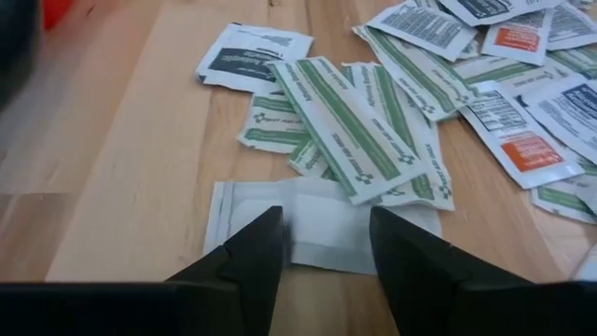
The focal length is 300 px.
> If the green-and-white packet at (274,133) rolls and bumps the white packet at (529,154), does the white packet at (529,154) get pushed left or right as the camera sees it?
right
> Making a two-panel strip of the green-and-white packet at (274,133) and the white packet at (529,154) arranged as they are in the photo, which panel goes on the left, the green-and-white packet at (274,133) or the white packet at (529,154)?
the green-and-white packet
